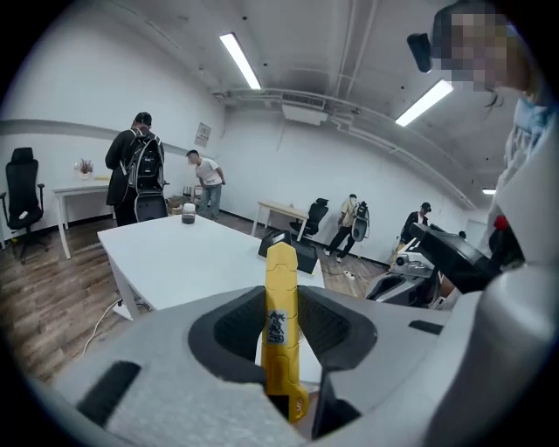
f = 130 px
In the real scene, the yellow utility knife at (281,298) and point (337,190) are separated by 3.21 m, point to point.
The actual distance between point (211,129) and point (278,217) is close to 2.91 m.
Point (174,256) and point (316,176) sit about 3.09 m from each other.
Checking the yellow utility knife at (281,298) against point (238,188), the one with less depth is the yellow utility knife at (281,298).
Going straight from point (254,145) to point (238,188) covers 1.21 m.
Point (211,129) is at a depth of 2.76 m.
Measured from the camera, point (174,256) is 0.37 m away.
